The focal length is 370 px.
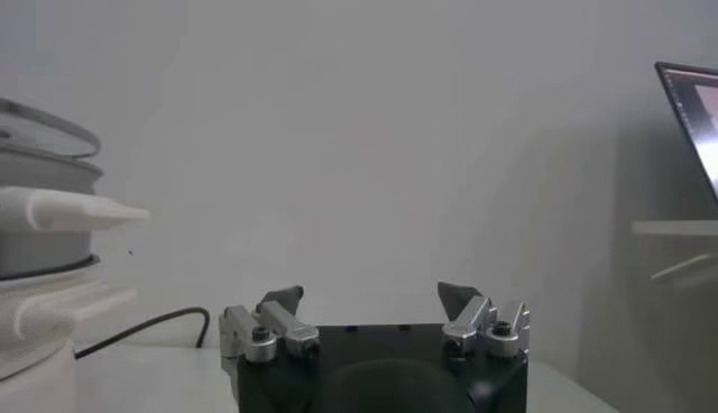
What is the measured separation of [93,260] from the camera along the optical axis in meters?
0.27

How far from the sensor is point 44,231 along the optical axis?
0.21 meters

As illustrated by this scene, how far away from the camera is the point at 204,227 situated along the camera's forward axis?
1.738 feet

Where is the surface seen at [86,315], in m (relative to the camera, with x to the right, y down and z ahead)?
(-0.154, 0.057, 0.205)

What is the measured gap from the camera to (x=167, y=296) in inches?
20.46

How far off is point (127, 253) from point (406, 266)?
0.40 m

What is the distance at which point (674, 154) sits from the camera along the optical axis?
60.2 cm

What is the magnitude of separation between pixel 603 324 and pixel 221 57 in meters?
0.72

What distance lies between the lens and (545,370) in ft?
1.75

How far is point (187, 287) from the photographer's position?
1.716 ft

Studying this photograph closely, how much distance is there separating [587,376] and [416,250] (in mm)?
340

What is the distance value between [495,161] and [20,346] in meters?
0.56

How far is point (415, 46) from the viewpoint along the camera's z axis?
0.57m

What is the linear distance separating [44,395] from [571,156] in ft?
2.21

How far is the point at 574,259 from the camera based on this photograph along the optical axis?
0.58 meters

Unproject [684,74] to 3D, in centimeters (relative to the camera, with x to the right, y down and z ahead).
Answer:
(47.1, -20.2, 53.3)

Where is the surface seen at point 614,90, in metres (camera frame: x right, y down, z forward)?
(0.410, -0.199, 0.594)

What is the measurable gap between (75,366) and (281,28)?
0.52m
